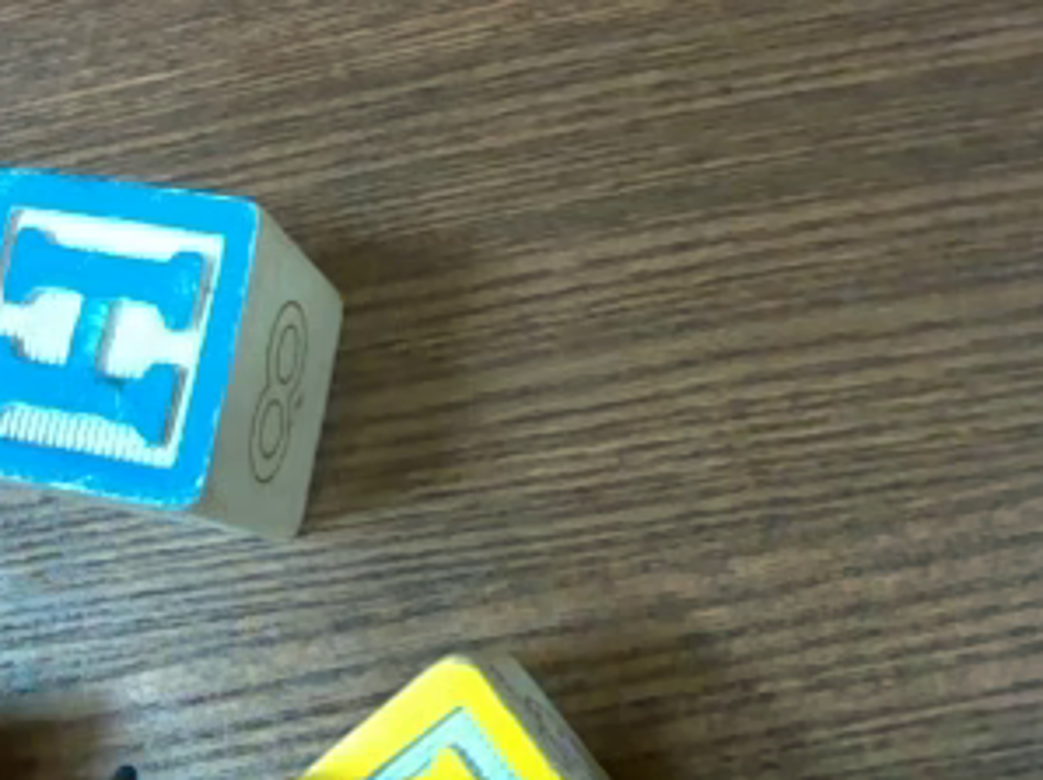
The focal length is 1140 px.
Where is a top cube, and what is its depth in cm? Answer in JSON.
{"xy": [145, 316], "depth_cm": 10.9}
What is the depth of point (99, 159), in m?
0.148
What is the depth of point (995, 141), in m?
0.132
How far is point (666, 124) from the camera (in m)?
0.138
